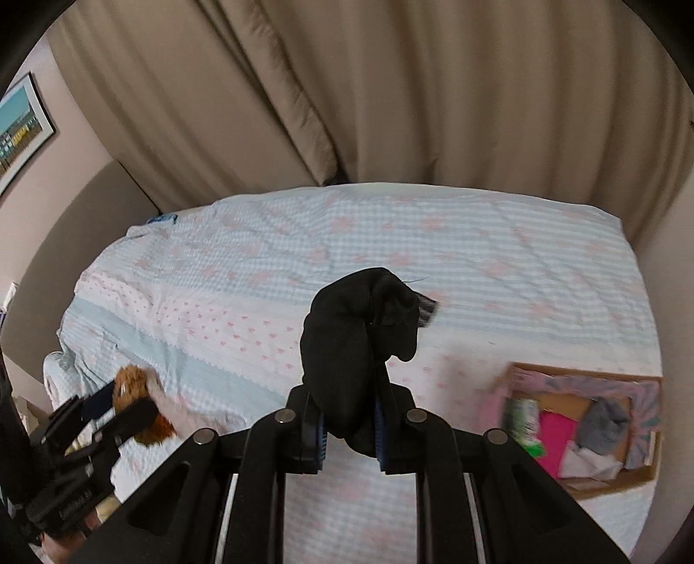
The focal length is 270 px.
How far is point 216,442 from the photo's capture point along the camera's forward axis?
0.064 meters

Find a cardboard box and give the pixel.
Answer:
(581, 430)

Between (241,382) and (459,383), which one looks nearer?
(459,383)

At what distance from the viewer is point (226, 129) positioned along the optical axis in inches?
23.65

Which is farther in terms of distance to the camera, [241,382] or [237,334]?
[237,334]

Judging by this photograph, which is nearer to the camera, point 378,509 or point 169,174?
point 378,509

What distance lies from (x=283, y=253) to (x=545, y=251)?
0.587 metres

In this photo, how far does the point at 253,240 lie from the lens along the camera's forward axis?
677 millimetres

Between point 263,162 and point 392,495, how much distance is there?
2.802 feet

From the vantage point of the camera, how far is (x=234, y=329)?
539 millimetres

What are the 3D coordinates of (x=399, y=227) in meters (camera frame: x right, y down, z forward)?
(0.109, -0.141, 0.553)

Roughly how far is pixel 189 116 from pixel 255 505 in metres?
0.904

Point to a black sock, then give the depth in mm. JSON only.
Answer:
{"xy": [360, 343], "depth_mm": 97}

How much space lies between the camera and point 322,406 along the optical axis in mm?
86

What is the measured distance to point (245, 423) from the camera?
1.372 ft

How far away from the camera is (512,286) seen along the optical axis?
422 millimetres

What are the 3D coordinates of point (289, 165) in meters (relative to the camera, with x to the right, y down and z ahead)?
(-0.171, -0.371, 0.698)

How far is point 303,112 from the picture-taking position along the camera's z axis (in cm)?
55.0

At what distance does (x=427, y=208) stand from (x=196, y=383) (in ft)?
2.091
